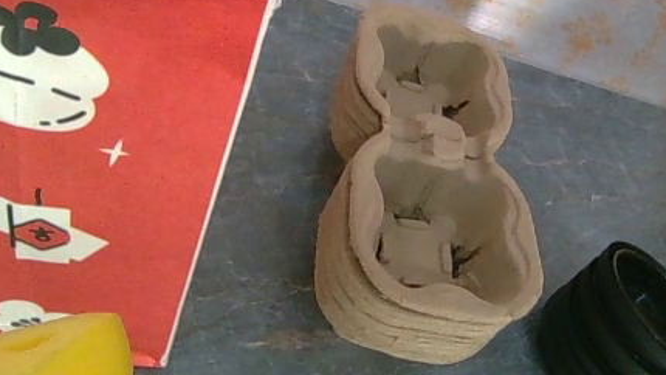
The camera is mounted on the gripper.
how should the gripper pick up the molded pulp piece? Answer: Grip it gently by the narrow middle section between the two wells, since pulp can crush or tear.
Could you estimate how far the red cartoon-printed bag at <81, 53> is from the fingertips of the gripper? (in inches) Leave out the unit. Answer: 4.4
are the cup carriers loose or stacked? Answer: They're nested together in a single stack.
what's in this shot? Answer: A stack of brown two-cup pulp carriers on a dark grey surface, with a red cartoon-printed item at left, something yellow at lower left and black round stacked items at lower right.
